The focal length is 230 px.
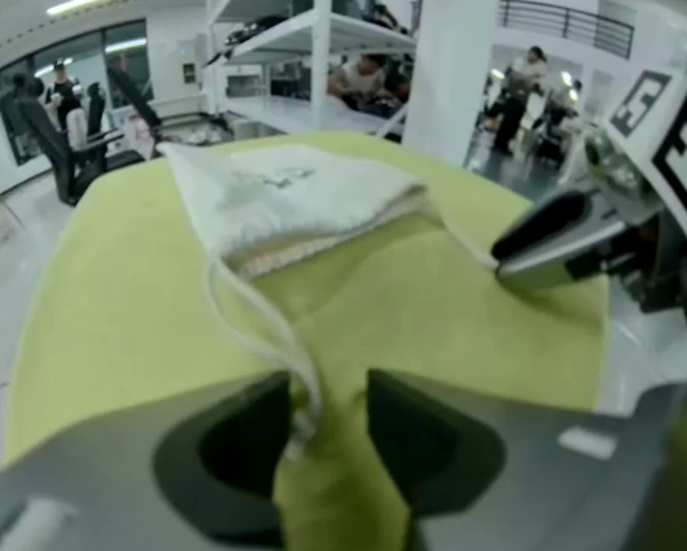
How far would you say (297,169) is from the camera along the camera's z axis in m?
0.293

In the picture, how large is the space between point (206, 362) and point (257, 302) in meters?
0.048

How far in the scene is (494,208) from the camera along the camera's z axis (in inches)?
11.44

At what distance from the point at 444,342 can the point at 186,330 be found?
0.161 m

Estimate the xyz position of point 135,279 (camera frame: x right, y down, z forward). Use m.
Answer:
(-0.164, 0.006, 0.145)

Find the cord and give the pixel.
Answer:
[256, 324]

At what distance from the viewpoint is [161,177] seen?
283 mm

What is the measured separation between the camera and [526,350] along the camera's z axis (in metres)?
0.136

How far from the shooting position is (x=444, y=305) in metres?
0.161

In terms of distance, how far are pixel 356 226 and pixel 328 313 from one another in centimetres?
8.5

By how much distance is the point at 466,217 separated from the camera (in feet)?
0.853

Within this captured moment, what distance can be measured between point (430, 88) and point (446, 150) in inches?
10.90

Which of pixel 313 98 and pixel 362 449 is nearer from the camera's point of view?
pixel 362 449

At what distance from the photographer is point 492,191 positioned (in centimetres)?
33.5

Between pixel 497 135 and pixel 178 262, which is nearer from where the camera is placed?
pixel 178 262

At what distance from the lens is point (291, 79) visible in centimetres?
443.8

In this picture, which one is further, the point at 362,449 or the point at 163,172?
the point at 163,172

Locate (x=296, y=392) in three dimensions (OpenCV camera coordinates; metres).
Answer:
(-0.023, 0.061, 0.112)
